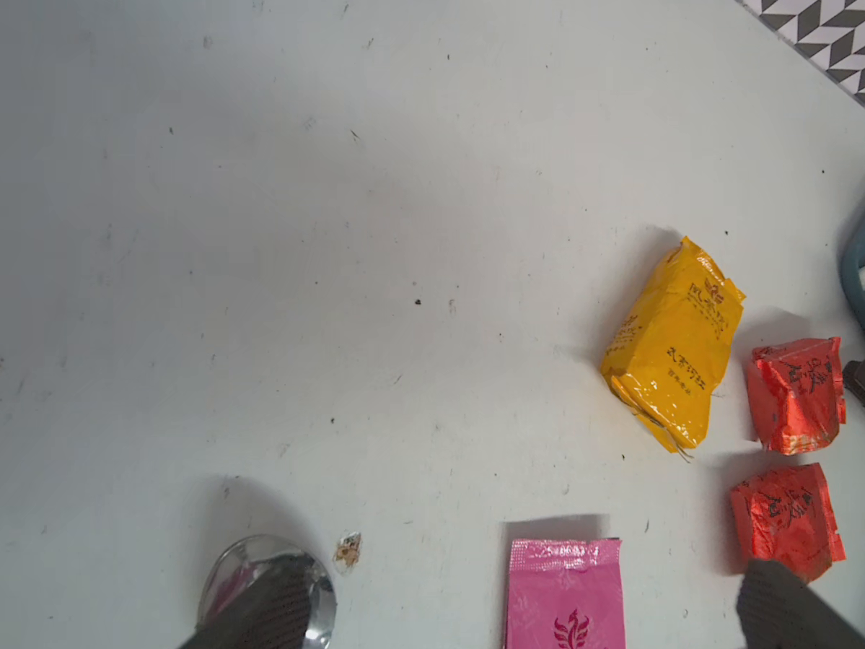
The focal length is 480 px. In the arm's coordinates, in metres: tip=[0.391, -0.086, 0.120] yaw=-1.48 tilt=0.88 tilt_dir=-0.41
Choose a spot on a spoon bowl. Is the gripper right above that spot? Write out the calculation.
Spoon bowl: at (245, 562)
Going straight down, the gripper lands at: (339, 494)
Error right in the picture ≈ -0.031 m
Error up in the picture ≈ -0.016 m
Picture right, in the arm's axes = (cos(yaw), sin(yaw)) = (cos(-1.48), sin(-1.48)) = (0.091, -0.996)
Picture up, in the arm's axes = (-sin(yaw), cos(yaw)) = (0.996, 0.091)
Move = error right × picture right + error up × picture up = -0.031 × (0.091, -0.996) + (-0.016) × (0.996, 0.091) = (-0.019, 0.029) m
Goal = tip + move = (0.391, -0.086) + (-0.019, 0.029) = (0.372, -0.057) m
Length of the move = √((-0.019)² + 0.029²) = 0.035 m
Lined up (within 0.02 m)? 0.035 ≥ 0.02, so no
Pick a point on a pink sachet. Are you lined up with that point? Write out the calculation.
Pink sachet: at (565, 624)
Going straight down, the gripper lands at: (339, 494)
Error right in the picture ≈ 0.099 m
Error up in the picture ≈ -0.053 m
Picture right, in the arm's axes = (cos(yaw), sin(yaw)) = (cos(-1.48), sin(-1.48)) = (0.091, -0.996)
Picture up, in the arm's axes = (-sin(yaw), cos(yaw)) = (0.996, 0.091)
Move = error right × picture right + error up × picture up = 0.099 × (0.091, -0.996) + (-0.053) × (0.996, 0.091) = (-0.044, -0.103) m
Goal = tip + move = (0.391, -0.086) + (-0.044, -0.103) = (0.347, -0.189) m
Length of the move = √((-0.044)² + (-0.103)²) = 0.112 m
Lined up (within 0.02 m)? 0.112 ≥ 0.02, so no
